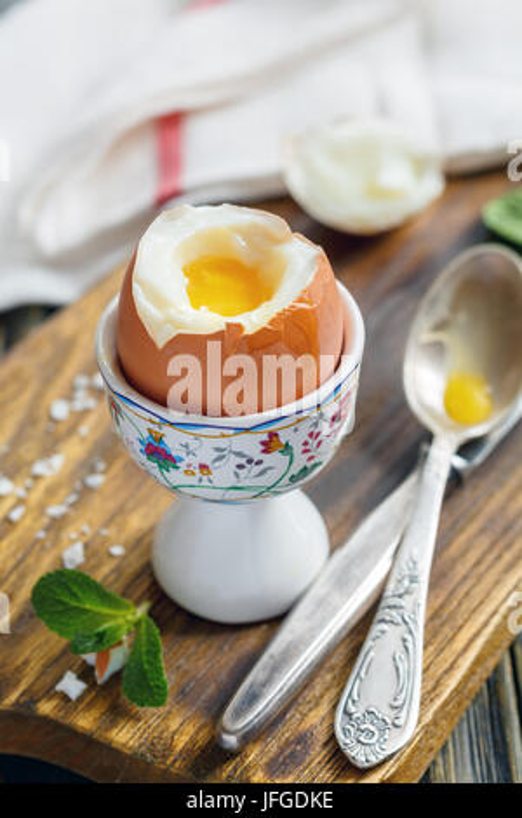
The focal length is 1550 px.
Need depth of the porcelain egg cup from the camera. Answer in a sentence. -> Measured from the camera, the porcelain egg cup is 0.286 m away.
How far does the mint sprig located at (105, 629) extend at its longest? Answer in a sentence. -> At its longest, the mint sprig located at (105, 629) measures roughly 0.032 m.
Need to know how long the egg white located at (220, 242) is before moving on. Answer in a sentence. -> Lengthwise, the egg white located at (220, 242) comes in at around 0.034 m.
